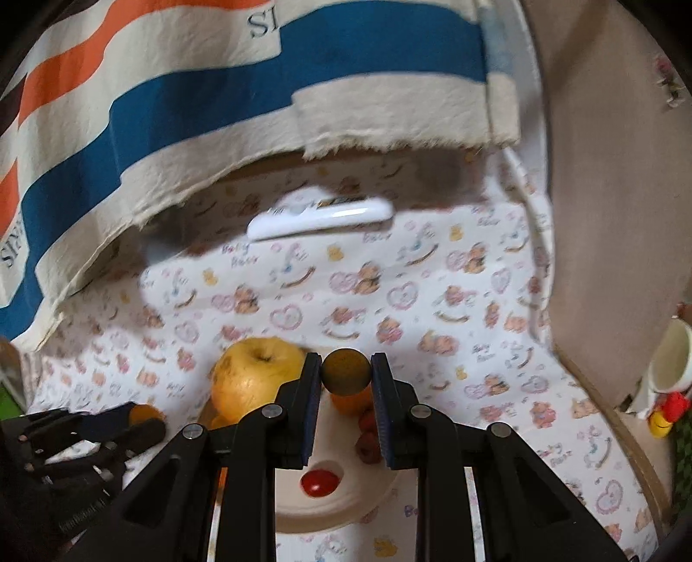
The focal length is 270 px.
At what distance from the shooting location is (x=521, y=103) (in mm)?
206

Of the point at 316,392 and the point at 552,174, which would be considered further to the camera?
the point at 552,174

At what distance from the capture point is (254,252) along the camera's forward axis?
0.25 meters

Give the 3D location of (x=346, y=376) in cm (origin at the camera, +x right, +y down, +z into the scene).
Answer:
(0.0, 3.8, 11.4)

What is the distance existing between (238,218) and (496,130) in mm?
302

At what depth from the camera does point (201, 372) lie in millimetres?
294

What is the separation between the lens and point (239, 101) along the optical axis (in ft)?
0.64

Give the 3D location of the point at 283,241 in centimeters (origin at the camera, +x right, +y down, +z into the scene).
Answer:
(-6.0, -4.7, 24.5)

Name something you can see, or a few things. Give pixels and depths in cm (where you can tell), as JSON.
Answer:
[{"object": "white remote", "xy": [321, 215], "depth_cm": 23.0}, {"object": "white cup", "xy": [669, 362]}, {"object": "wooden panel", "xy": [613, 217]}, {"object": "striped towel", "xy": [216, 87], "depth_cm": 16.8}, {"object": "big yellow fruit", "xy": [253, 377], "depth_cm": 18.2}, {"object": "small dull brownish-yellow fruit", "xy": [347, 371], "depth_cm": 11.5}]

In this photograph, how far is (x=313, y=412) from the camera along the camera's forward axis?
91 millimetres

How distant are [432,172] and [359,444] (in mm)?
279

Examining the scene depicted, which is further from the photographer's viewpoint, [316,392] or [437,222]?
[437,222]

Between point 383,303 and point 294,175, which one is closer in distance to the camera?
point 383,303

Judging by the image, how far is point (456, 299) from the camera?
29.0cm

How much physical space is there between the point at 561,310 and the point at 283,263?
1.090ft

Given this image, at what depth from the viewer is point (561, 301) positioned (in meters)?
0.25

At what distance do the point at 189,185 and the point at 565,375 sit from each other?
16.70 inches

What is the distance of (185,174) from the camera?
0.17 metres
